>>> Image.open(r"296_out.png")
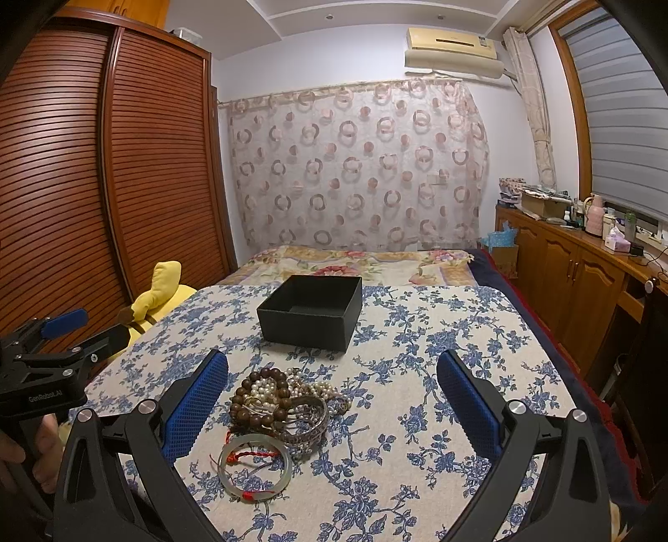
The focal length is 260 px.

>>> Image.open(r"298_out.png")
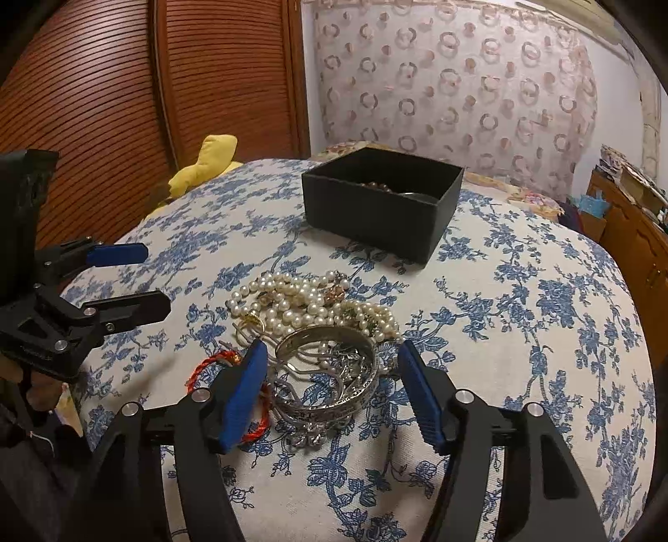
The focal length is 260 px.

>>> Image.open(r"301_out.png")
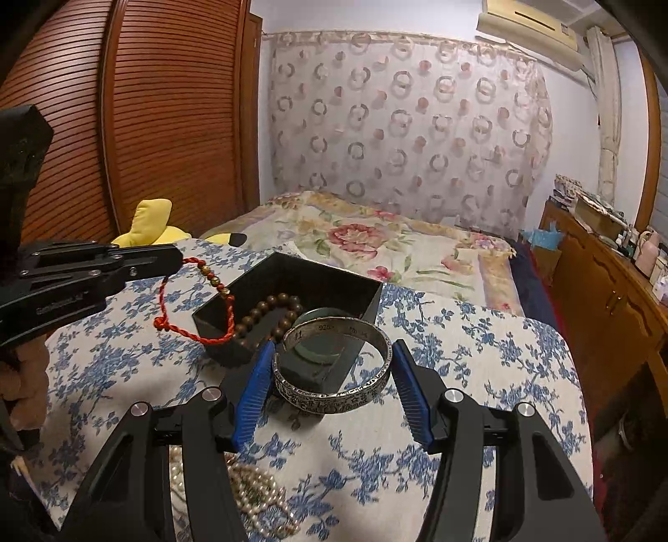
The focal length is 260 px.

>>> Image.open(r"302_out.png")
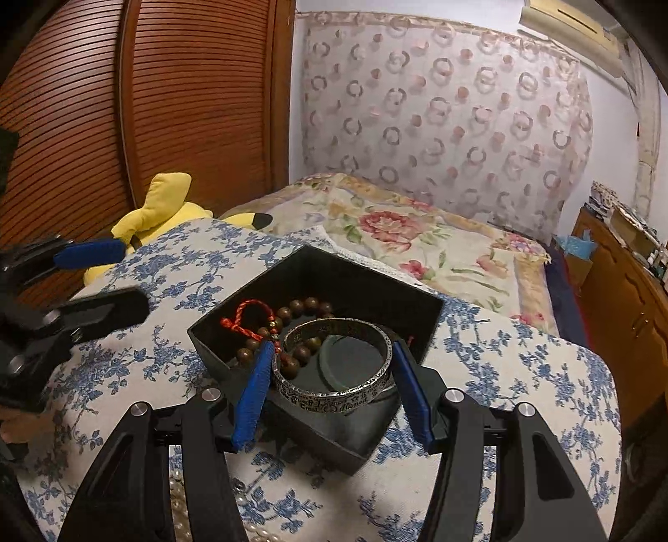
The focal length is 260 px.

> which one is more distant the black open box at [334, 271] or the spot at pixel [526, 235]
The spot at pixel [526, 235].
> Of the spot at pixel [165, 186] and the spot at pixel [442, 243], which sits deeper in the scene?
The spot at pixel [442, 243], by depth.
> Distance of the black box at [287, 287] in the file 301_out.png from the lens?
I'd estimate 11.6 in.
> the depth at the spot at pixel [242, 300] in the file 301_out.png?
Roughly 10.0 in from the viewpoint.
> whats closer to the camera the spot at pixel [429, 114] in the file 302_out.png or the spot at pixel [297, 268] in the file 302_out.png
Should be the spot at pixel [297, 268] in the file 302_out.png.
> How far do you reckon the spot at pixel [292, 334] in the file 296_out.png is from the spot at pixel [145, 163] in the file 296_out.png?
About 40.1 in apart.
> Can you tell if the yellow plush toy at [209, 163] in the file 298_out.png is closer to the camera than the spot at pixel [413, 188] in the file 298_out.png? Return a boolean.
False
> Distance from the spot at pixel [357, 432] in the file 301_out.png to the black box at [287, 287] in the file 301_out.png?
Looks like 7.0 in.
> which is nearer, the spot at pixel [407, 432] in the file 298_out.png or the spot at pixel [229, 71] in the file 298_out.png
the spot at pixel [407, 432] in the file 298_out.png
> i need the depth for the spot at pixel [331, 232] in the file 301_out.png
Somewhere near 44.6 in.
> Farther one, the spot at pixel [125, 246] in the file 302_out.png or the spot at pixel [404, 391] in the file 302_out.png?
the spot at pixel [125, 246] in the file 302_out.png
